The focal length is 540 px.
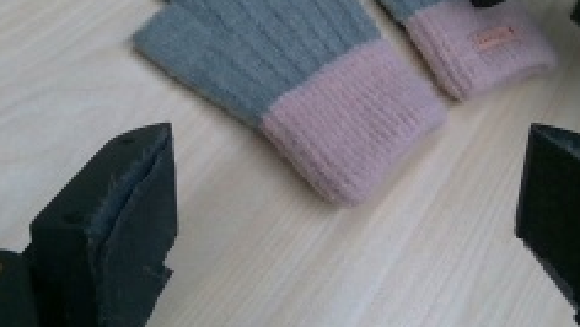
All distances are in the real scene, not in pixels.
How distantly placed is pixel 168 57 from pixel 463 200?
0.15m

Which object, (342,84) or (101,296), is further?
(342,84)

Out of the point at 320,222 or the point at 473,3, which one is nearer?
the point at 320,222

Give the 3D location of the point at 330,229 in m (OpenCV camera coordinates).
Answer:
(0.017, 0.027, 0.221)

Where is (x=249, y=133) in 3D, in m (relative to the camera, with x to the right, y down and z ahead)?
(-0.017, -0.013, 0.226)

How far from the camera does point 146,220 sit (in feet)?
0.28

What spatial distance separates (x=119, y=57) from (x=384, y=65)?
0.12 metres

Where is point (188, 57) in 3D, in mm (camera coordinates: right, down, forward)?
(-43, -44, 222)

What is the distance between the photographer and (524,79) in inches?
11.51

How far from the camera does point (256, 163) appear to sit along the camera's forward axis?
0.729 ft

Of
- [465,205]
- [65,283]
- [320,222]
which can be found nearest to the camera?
[65,283]

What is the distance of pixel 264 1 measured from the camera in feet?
0.80

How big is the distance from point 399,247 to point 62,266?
17.6cm

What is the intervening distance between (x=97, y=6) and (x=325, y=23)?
0.10m

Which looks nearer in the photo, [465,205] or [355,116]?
[355,116]

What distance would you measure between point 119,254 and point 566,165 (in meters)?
0.07

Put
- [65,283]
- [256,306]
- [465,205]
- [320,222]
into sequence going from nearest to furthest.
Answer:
[65,283] < [256,306] < [320,222] < [465,205]

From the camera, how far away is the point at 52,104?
20.6 cm

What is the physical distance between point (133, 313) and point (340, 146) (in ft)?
0.47

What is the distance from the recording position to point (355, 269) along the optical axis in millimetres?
218

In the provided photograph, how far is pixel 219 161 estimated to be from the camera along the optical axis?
0.22 meters

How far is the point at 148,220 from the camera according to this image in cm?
8.7

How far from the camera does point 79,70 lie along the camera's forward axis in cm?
21.4
